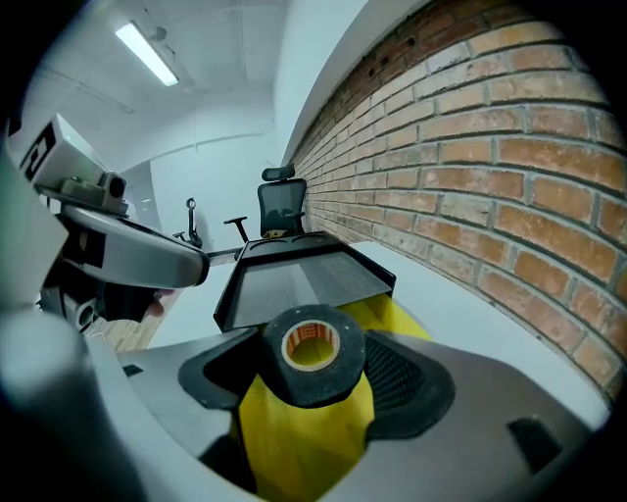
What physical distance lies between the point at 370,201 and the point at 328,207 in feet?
1.427

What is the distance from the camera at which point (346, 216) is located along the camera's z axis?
0.711m

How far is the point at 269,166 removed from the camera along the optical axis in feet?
7.442

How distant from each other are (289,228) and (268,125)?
7.084 ft

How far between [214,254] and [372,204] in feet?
9.730

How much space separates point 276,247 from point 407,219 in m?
0.354

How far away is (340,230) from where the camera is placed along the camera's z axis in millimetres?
803

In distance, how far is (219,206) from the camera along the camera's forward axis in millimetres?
2297

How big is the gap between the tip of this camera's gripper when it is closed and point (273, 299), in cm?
7.2

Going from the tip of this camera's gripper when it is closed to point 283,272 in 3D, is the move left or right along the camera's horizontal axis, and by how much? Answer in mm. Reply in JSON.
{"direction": "left", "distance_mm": 41}

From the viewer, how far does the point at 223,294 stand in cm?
14.8

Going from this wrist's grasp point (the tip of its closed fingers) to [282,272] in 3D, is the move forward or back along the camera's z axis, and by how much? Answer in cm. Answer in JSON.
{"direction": "forward", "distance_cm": 12.0}

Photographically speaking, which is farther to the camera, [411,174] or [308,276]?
[411,174]

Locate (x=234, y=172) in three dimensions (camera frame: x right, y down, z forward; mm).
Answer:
(-1360, -1425, 2160)

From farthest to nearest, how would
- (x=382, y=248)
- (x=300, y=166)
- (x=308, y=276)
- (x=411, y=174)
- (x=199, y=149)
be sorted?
(x=199, y=149) → (x=300, y=166) → (x=382, y=248) → (x=411, y=174) → (x=308, y=276)

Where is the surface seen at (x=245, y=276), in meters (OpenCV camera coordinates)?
(-0.108, 0.032, 0.219)

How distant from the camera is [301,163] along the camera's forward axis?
138.3 cm

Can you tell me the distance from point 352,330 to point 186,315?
0.990 ft

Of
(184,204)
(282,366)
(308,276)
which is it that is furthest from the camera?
(184,204)

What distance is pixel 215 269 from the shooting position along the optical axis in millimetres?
392

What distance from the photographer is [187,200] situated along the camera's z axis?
6.151 feet

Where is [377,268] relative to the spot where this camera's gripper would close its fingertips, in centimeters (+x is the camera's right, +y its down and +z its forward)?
(9.3, -3.6, 8.6)

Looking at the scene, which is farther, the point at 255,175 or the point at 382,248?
the point at 255,175

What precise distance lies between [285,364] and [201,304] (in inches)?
10.87

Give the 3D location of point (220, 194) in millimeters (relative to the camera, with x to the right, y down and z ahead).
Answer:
(-1627, -1061, 2231)

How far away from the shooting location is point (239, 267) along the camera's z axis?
0.752 ft
